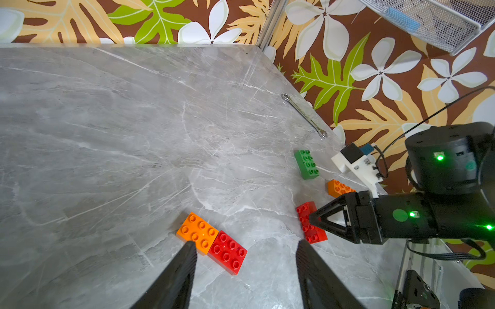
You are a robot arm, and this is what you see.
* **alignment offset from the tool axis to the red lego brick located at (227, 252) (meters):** 0.03 left, then 0.13 down
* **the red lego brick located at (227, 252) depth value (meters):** 0.24
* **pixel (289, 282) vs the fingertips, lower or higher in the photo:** lower
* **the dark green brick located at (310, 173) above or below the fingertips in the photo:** above
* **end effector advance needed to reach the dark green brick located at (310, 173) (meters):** 0.26
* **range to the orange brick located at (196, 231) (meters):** 0.24
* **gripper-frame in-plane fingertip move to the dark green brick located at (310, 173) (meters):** 0.14 right, then 0.12 down
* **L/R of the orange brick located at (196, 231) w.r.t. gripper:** left
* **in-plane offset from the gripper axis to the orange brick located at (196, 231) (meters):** 0.07 left, then 0.11 down
